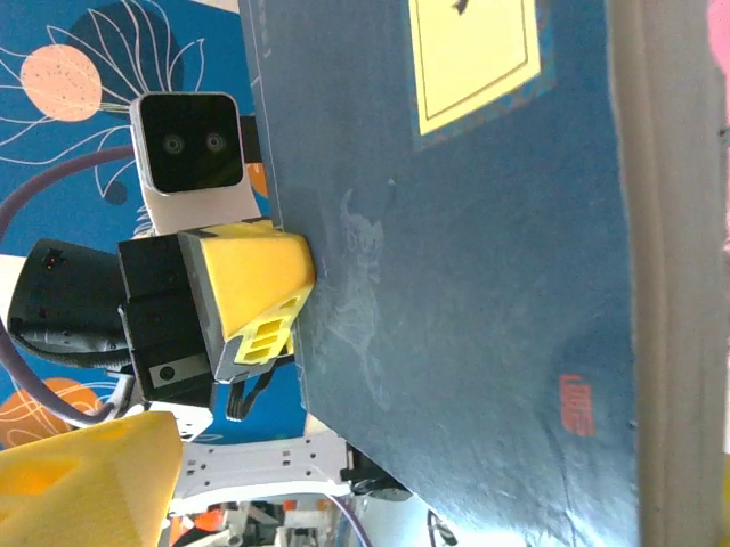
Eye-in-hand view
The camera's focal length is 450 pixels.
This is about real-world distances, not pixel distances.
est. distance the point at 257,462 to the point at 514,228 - 48.6 centimetres
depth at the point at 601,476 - 6.1 centimetres
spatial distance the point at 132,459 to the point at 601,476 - 7.4 centimetres
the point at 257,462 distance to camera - 48.2 centimetres
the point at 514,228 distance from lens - 6.8 centimetres
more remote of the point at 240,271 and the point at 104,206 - the point at 104,206
